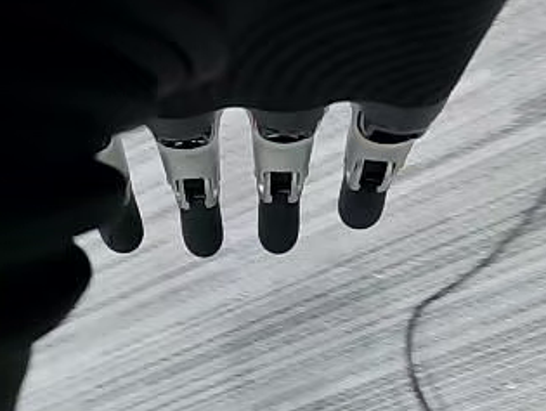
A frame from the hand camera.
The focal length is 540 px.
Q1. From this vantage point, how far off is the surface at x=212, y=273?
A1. about 65.1 centimetres

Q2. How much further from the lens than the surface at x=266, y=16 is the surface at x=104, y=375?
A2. about 58.2 centimetres

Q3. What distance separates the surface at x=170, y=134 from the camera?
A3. about 13.7 centimetres

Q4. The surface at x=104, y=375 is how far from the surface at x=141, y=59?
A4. about 66.3 centimetres

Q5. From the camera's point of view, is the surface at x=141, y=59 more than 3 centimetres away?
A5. yes

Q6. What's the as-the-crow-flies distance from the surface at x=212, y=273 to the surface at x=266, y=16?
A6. about 59.2 centimetres

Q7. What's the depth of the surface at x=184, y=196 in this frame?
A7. about 17.7 centimetres

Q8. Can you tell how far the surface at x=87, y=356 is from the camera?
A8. about 66.5 centimetres

